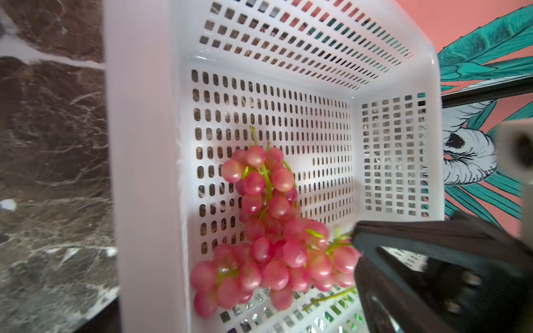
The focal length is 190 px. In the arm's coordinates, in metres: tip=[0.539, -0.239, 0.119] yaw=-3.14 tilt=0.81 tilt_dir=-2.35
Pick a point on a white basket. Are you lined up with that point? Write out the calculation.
White basket: pixel (324, 72)
Going straight down, the gripper lands at: (202, 228)
Gap right in the picture ≈ 0.138 m
Gap up in the picture ≈ 0.164 m
Picture right, in the arm's axes = (cos(yaw), sin(yaw)) = (cos(-3.14), sin(-3.14)) = (-1.000, -0.002)
Picture up, in the arm's axes = (-sin(yaw), cos(yaw)) = (0.002, -1.000)
Move = gap right × picture right + gap up × picture up = 0.138 × (-1.000, -0.002) + 0.164 × (0.002, -1.000) = (-0.138, -0.164) m
New position = tip + move = (0.539, -0.239) + (-0.138, -0.164) = (0.401, -0.403) m
Distance to move = √((-0.138)² + (-0.164)²) = 0.214 m
Lined up (within 0.02 m)? 0.214 ≥ 0.02, so no
